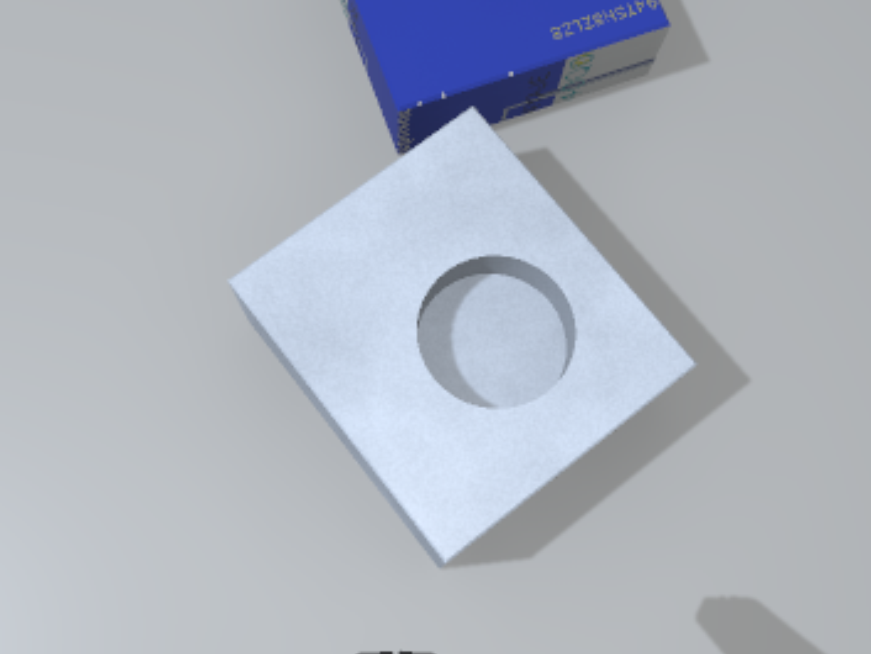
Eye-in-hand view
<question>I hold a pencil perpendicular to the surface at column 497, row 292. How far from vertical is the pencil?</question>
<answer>0 degrees</answer>
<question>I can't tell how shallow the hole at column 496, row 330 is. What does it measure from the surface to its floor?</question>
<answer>11 mm</answer>
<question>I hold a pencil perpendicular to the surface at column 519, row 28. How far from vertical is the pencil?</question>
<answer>0 degrees</answer>
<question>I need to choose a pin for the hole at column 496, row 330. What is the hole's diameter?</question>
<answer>33 mm</answer>
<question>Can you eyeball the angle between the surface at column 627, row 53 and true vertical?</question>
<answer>0 degrees</answer>
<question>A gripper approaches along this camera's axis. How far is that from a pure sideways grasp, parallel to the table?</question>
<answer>73 degrees</answer>
